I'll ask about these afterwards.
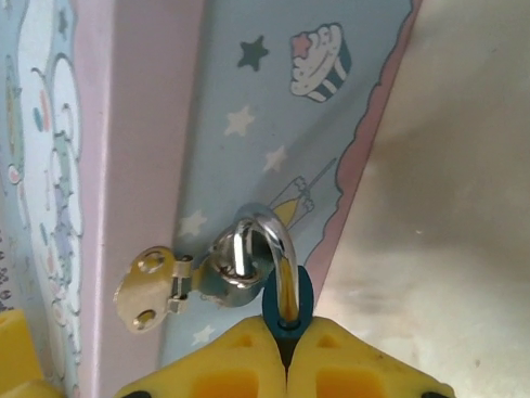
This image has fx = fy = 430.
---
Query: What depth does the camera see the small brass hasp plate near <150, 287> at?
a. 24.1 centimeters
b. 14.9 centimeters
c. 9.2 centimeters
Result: c
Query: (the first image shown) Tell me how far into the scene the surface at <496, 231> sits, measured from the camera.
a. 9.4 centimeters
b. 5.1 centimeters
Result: a
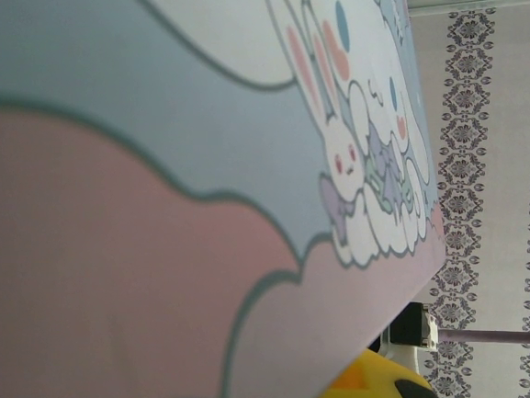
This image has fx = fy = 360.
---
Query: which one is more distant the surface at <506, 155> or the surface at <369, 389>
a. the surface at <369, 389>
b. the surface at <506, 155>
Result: b
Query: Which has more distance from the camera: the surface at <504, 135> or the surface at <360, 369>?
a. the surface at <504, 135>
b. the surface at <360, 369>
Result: a
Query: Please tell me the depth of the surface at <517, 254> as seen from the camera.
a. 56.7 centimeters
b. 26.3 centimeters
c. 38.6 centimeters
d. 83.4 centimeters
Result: a
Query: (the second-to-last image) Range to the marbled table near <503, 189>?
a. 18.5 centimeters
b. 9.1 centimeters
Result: b
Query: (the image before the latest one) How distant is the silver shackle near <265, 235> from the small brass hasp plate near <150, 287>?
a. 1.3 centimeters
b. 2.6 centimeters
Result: b
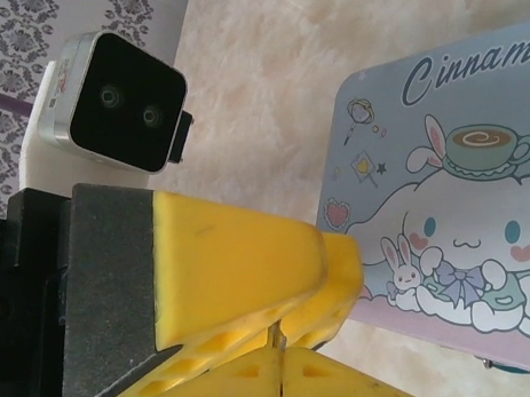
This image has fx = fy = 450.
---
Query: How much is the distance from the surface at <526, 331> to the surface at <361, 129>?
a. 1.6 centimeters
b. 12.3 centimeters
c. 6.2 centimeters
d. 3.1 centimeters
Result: b
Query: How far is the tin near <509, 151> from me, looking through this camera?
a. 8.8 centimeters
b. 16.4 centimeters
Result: b
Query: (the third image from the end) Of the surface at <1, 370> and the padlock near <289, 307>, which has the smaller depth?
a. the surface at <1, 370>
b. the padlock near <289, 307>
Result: b
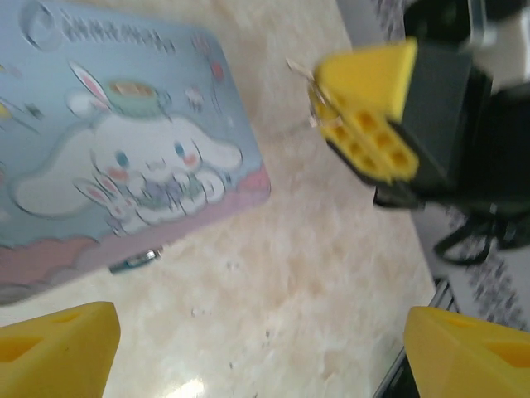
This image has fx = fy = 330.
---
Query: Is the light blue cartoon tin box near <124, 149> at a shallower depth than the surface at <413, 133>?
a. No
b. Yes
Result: a
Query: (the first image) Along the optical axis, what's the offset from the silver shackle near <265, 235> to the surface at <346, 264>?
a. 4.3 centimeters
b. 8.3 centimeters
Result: a
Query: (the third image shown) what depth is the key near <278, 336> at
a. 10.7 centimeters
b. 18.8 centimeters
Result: a
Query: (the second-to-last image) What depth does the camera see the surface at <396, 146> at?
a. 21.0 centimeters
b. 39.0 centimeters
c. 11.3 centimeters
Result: a
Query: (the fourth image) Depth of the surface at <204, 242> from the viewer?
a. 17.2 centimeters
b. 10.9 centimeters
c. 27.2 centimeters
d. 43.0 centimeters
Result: c
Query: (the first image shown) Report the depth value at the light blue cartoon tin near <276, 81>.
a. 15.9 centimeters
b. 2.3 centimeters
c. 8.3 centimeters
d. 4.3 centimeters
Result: c
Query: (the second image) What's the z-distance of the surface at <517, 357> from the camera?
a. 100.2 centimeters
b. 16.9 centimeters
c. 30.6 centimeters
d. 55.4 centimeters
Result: d
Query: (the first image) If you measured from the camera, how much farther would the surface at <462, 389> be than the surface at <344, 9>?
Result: 2.3 centimeters
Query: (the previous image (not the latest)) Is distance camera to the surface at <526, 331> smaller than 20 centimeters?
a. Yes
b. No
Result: a
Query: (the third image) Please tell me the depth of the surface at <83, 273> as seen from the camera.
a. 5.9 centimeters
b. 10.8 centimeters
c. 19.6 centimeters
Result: b
